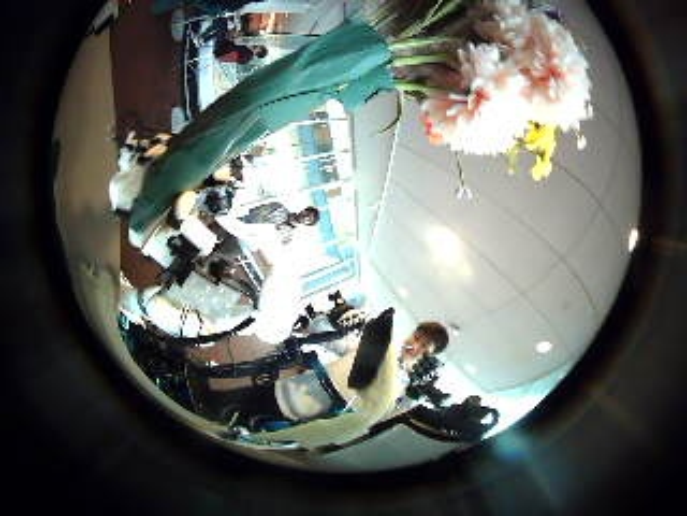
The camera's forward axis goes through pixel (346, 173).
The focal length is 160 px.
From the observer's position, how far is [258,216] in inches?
51.05

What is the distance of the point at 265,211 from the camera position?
4.459 ft

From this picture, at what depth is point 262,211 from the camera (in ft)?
4.42

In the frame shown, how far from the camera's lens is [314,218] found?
1.54 m
